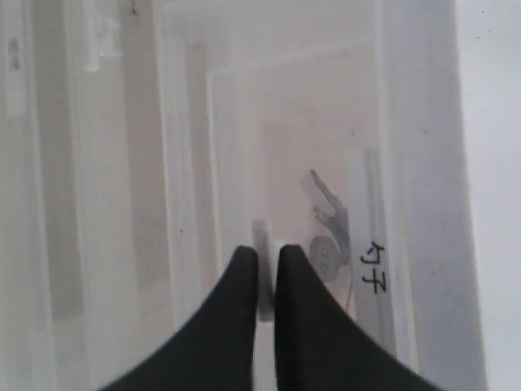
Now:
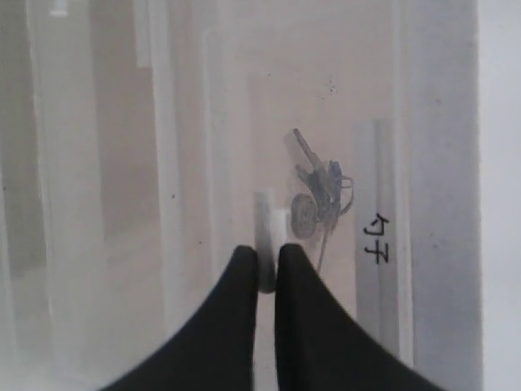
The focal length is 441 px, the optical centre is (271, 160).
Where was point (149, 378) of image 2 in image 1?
on the gripper
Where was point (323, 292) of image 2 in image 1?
on the gripper
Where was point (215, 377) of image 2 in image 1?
on the gripper
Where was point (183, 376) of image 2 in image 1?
on the gripper
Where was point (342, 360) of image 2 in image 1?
on the gripper
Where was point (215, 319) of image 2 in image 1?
on the gripper
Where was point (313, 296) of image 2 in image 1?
on the gripper
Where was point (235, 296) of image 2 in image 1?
on the gripper
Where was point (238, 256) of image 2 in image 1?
on the gripper
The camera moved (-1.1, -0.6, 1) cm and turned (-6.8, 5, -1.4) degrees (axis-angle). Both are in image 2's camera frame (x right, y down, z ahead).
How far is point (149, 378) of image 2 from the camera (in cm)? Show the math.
Match in image 1: it moves with the camera, so can't triangulate
Depth ≈ 6.1 cm
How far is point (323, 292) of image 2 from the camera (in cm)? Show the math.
Match in image 1: it moves with the camera, so can't triangulate
Depth ≈ 9.3 cm
